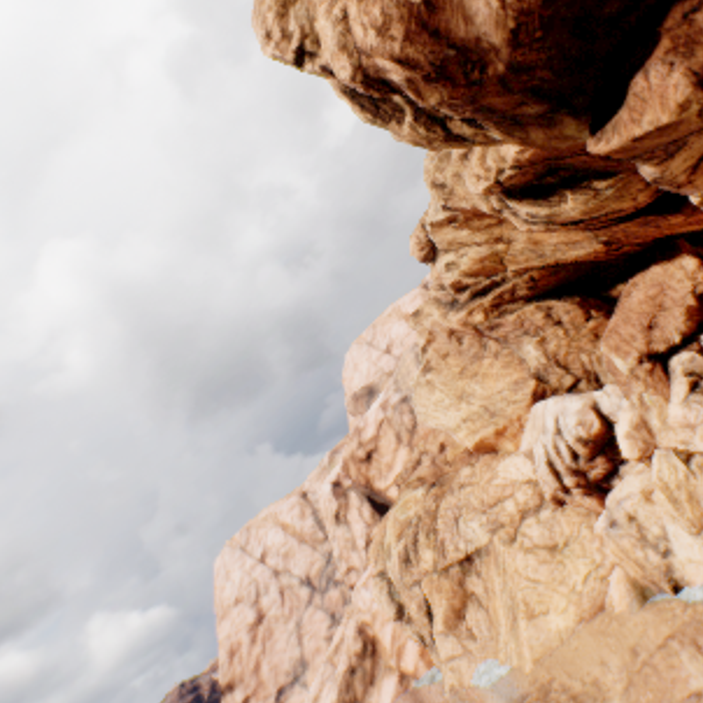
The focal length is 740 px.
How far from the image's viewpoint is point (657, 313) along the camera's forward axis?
51.5m

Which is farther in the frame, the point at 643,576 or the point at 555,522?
the point at 555,522

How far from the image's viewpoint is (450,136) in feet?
79.0

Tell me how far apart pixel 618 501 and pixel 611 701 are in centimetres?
1273

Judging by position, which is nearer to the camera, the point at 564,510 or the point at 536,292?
the point at 536,292

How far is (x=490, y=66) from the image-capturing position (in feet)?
58.4

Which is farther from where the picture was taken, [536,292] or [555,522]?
[555,522]

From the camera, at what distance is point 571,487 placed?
61.2 meters

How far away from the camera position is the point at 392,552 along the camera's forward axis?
78.6 meters

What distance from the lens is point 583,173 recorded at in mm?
40631

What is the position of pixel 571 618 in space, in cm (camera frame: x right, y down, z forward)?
(1667, 1963, 6029)

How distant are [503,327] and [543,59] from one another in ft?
157

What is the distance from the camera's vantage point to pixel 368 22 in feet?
59.5

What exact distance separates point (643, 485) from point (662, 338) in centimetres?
979

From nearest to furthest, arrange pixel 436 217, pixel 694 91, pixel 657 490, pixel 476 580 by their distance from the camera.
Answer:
pixel 694 91
pixel 657 490
pixel 436 217
pixel 476 580

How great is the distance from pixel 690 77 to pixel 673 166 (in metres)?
5.43

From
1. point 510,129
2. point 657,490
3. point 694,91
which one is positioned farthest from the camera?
point 657,490

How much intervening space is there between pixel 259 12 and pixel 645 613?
45.7 m

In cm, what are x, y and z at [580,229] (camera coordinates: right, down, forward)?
(1467, -807, 4730)

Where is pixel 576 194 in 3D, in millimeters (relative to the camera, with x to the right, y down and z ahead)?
(12633, -9032, 41277)

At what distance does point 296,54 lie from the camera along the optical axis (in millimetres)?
22681

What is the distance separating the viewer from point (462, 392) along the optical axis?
245ft

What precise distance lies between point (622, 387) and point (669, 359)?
13.1 ft
